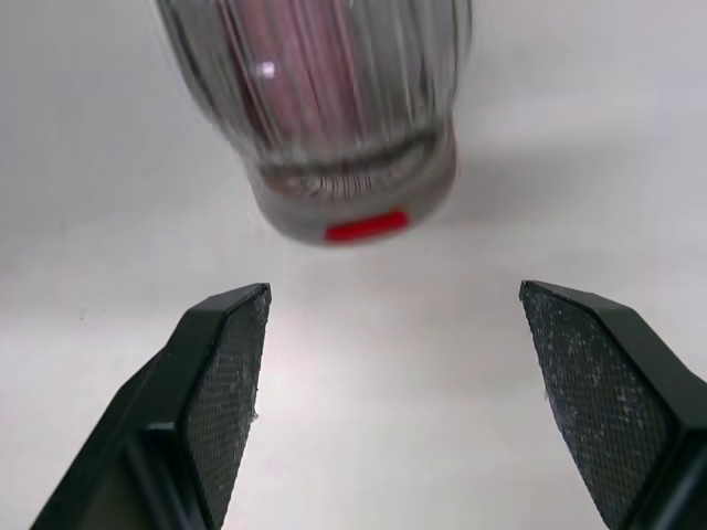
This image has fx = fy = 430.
Could you estimate how far the spot at (673, 373) is from the camera, in centimeters?
Answer:
6 centimeters.
Judging from the image, how far is the spot at (262, 301) from the spot at (217, 377), in centimeters?
Answer:
3 centimeters.
Give me the depth of the spot at (231, 359). [centimeters]
Answer:
7 centimeters.
please estimate depth for the spot at (194, 336)
[centimeters]
Answer:
7 centimeters.
